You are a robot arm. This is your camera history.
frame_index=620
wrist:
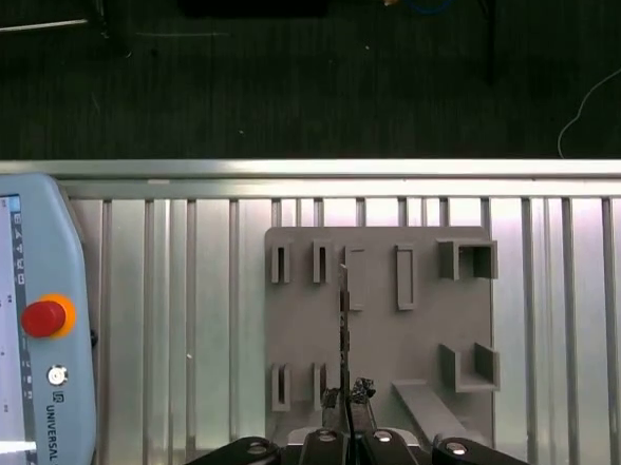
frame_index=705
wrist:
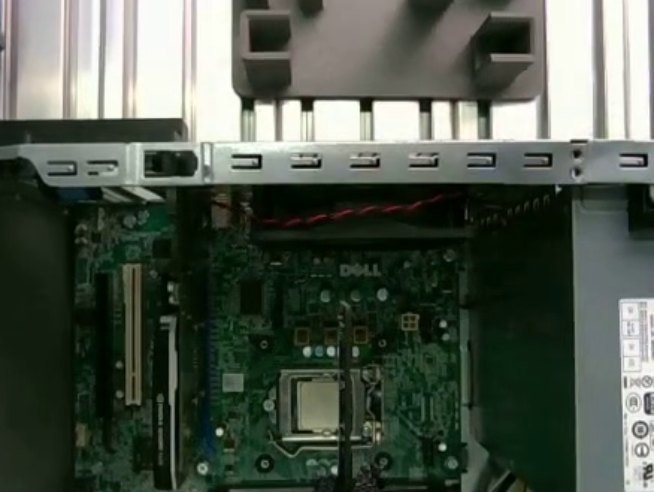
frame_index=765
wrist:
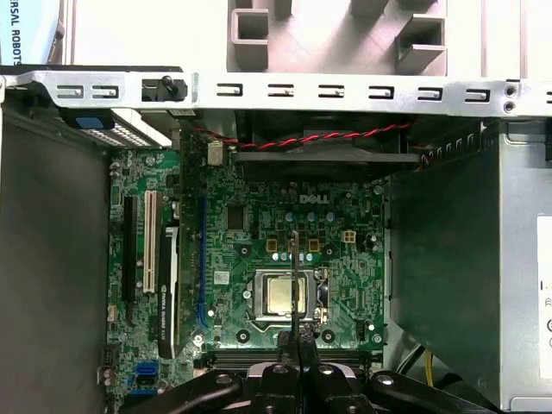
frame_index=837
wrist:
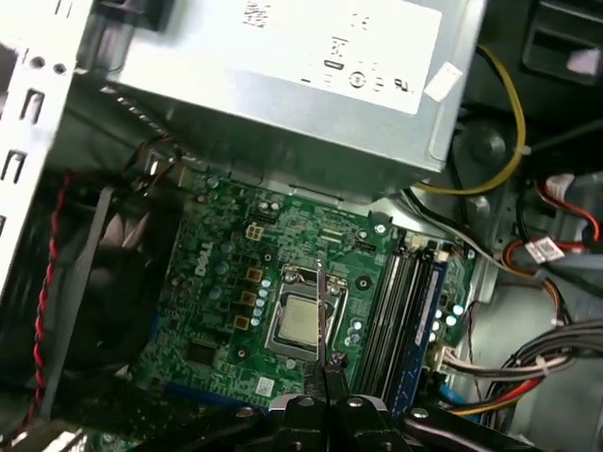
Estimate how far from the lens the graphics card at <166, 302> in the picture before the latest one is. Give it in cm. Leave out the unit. 23
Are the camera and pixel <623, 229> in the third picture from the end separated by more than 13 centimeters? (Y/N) Y
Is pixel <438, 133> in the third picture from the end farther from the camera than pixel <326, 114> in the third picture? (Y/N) Y
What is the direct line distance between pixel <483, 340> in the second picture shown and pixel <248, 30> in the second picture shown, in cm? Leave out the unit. 23
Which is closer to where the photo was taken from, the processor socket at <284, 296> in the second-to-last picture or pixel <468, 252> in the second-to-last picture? pixel <468, 252> in the second-to-last picture
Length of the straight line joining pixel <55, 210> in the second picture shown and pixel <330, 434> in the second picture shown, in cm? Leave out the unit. 22
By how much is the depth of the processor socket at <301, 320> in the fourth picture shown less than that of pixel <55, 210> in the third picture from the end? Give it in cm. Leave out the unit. 7
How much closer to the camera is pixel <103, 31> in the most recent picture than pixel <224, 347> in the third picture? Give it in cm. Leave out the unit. 16
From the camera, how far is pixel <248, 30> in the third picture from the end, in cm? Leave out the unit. 36
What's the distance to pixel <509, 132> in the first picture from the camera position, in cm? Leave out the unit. 121
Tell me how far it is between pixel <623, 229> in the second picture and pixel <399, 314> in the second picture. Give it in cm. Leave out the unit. 16
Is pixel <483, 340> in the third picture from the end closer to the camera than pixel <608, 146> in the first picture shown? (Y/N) Y
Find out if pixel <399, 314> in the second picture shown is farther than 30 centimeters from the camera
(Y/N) Y
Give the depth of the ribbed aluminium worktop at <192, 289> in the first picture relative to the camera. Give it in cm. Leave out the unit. 39
